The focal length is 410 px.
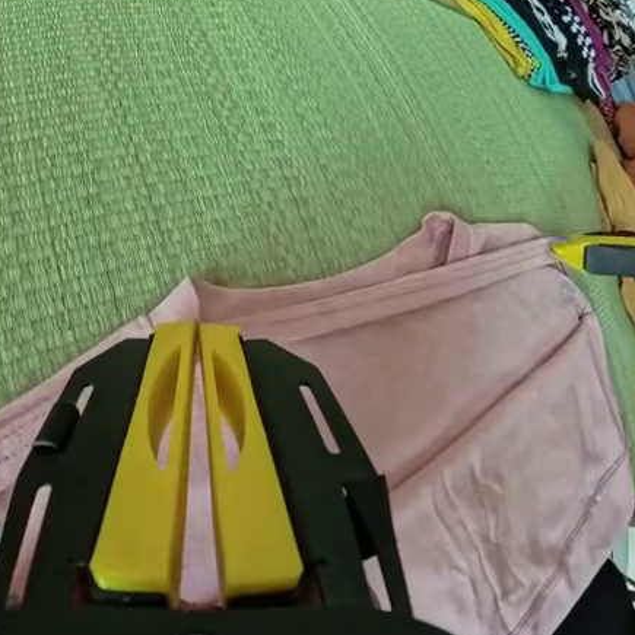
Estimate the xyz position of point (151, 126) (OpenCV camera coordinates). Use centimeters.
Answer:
(-9.5, -12.0, 22.3)

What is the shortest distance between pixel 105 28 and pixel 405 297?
0.284m

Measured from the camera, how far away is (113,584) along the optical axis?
51 millimetres

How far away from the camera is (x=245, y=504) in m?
0.071

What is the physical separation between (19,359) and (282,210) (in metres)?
0.176

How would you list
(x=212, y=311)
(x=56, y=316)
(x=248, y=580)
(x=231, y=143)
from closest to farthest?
(x=248, y=580), (x=56, y=316), (x=212, y=311), (x=231, y=143)

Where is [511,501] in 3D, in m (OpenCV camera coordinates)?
(0.158, 0.135, 0.291)

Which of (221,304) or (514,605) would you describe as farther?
(514,605)

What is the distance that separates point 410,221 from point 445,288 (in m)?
0.058

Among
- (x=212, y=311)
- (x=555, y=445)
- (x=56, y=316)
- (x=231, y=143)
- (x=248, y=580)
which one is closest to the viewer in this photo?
(x=248, y=580)

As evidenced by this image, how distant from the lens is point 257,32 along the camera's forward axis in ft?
0.985

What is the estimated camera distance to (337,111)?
0.317 meters

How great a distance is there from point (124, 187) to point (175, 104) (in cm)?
7.7

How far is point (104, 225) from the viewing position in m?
0.192

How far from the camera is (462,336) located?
30.6 centimetres

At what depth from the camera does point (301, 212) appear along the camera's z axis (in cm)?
26.4

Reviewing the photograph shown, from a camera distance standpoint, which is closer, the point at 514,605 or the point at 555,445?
the point at 514,605

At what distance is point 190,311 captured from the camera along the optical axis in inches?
7.58

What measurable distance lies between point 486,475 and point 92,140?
0.340 metres

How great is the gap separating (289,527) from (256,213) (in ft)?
0.677

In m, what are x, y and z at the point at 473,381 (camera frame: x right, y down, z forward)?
(0.117, 0.045, 0.299)

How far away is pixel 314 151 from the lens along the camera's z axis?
0.288 m
